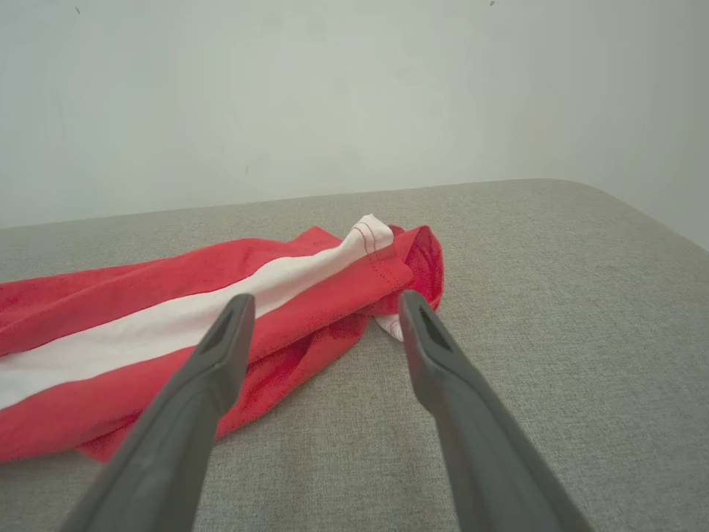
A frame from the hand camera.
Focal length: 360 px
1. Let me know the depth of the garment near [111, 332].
0.197 m
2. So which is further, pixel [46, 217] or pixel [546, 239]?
pixel [46, 217]
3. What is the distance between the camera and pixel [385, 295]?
0.231 m
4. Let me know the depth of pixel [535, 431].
0.184 m
